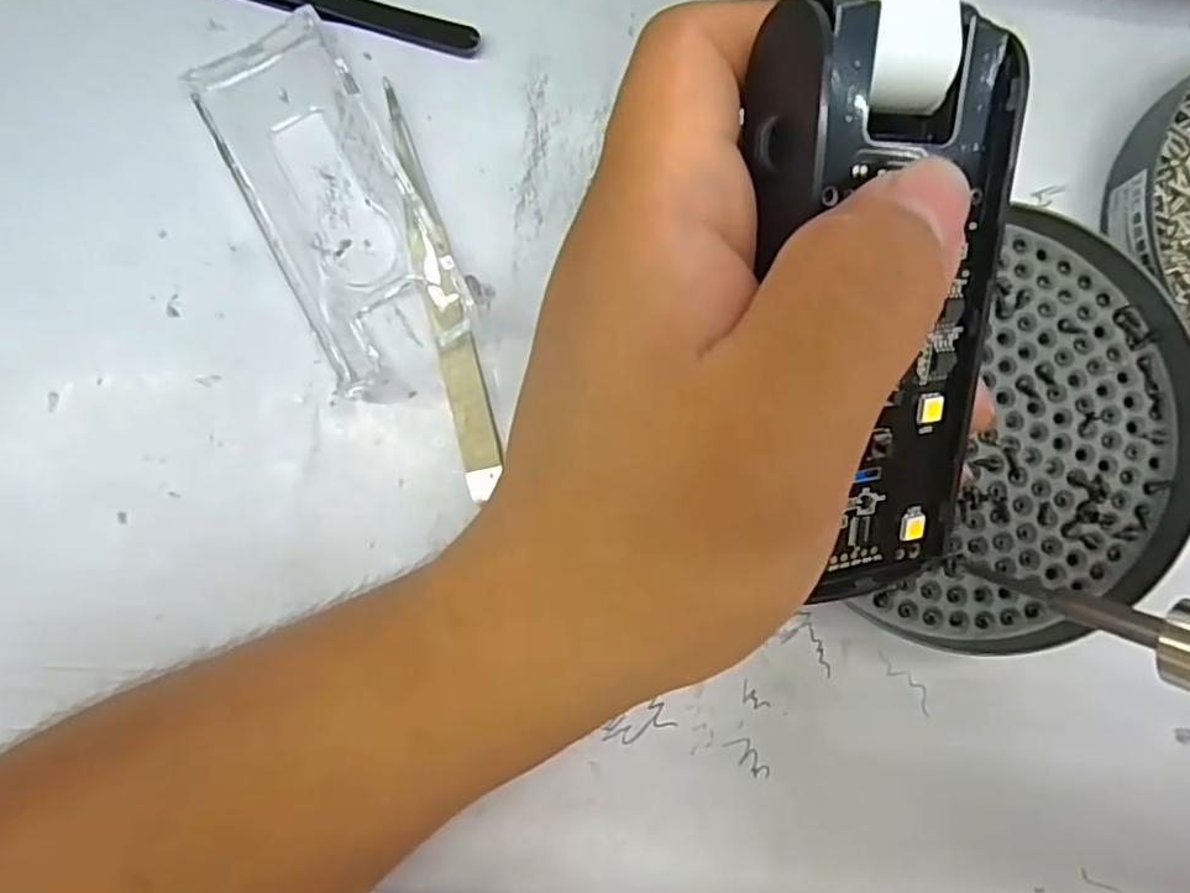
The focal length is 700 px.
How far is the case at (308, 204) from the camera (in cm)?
20.2
